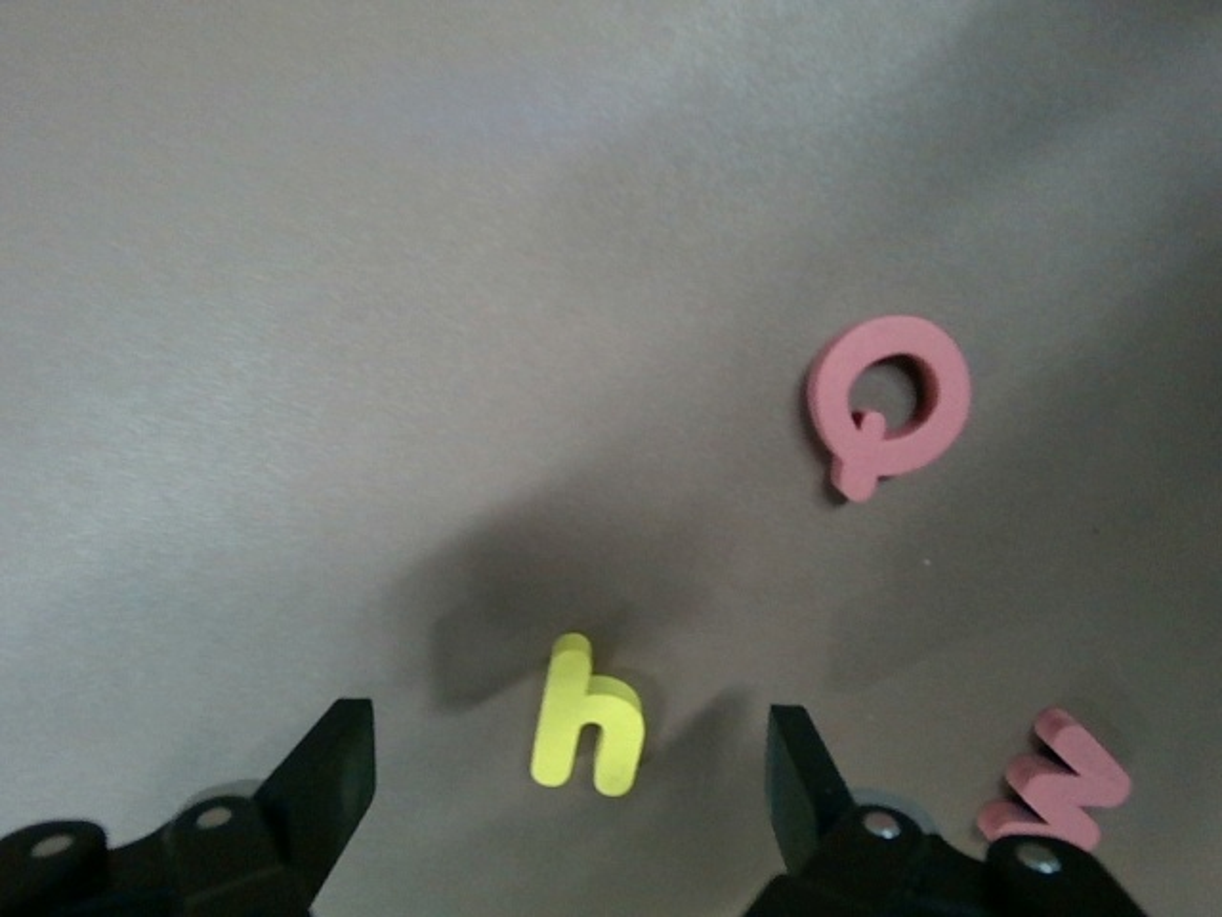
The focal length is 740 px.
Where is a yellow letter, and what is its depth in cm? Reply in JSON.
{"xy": [579, 698], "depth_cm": 16.2}
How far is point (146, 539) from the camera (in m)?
0.157
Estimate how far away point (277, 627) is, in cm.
16.2
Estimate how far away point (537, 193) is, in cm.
14.6
